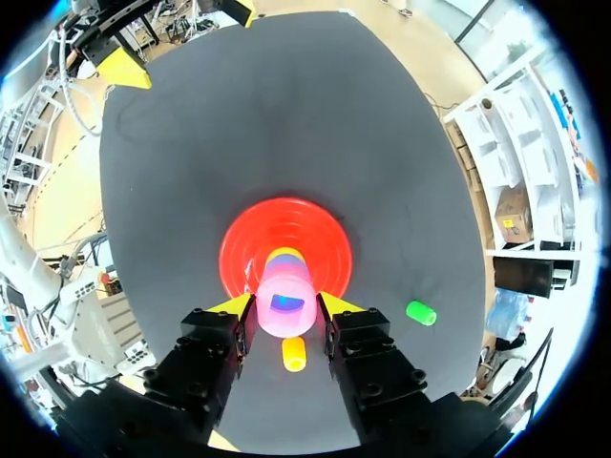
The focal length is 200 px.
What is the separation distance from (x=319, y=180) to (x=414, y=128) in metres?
0.213

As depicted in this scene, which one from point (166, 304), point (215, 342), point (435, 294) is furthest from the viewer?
point (435, 294)

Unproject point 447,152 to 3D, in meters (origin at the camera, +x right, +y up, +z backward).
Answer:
(0.296, 0.136, -0.287)

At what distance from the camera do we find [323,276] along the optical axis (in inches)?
9.57

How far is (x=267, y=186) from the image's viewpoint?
10.57 inches

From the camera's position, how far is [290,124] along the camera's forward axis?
274mm

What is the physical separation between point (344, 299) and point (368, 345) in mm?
213

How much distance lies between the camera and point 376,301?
270 mm

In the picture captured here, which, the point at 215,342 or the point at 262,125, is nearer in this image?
the point at 215,342

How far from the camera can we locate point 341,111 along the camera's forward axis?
278 mm

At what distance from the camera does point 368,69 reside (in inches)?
11.25

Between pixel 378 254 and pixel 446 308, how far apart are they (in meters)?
0.205

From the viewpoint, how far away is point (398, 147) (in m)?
0.281

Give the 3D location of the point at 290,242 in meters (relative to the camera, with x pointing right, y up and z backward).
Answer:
(-0.003, -0.024, -0.242)

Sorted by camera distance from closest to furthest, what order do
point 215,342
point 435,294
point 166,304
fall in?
point 215,342 < point 166,304 < point 435,294

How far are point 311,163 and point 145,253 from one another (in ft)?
0.956

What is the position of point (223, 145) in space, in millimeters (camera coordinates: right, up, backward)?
(-101, 113, -268)

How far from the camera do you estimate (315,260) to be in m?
0.243

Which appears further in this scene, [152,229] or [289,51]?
[289,51]

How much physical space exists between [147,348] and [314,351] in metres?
0.455

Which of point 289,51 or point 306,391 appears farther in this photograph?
point 289,51

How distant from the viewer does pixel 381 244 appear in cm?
27.3

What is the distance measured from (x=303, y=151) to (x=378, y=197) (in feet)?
0.421
